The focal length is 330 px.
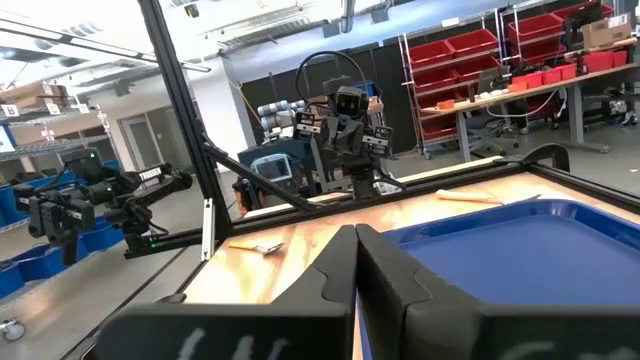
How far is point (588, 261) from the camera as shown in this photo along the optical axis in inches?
14.50

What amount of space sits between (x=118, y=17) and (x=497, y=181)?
4.193 meters

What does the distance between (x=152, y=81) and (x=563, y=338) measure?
5.439m

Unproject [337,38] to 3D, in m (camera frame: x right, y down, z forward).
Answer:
(0.231, -2.001, 4.521)

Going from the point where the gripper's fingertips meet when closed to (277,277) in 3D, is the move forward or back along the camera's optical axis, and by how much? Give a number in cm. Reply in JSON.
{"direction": "forward", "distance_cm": 41.7}

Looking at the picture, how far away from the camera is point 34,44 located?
353.2 centimetres

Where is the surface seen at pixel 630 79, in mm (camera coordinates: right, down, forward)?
(2740, -894, 2823)

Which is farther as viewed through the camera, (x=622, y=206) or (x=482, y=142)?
(x=482, y=142)

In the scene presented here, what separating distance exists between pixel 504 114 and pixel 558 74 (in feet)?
2.055

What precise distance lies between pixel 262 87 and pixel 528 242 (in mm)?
3925

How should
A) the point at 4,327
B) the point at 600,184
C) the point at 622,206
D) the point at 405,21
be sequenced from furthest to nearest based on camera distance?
1. the point at 405,21
2. the point at 4,327
3. the point at 600,184
4. the point at 622,206

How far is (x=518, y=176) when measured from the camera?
0.682 metres

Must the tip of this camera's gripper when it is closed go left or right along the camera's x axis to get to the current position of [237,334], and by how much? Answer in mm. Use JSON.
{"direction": "left", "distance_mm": 20}

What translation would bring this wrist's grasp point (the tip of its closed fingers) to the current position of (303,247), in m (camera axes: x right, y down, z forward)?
(-0.044, 0.109, 0.503)

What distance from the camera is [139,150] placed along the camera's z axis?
4.792 m

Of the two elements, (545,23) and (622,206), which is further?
(545,23)

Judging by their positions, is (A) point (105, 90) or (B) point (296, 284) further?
(A) point (105, 90)

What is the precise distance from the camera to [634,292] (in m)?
0.310

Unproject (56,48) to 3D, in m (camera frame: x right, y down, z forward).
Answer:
(-3.084, -1.538, 3.706)

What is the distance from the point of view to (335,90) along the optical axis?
2.111 ft

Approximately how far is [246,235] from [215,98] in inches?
181.32

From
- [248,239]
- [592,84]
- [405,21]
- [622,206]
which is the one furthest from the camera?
[405,21]

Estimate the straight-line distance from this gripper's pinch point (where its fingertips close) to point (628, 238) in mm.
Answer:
448

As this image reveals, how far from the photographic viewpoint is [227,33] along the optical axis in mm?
4350

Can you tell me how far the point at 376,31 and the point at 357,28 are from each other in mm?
270

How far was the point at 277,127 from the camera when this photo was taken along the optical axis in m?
2.738

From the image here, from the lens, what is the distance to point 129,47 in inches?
162.99
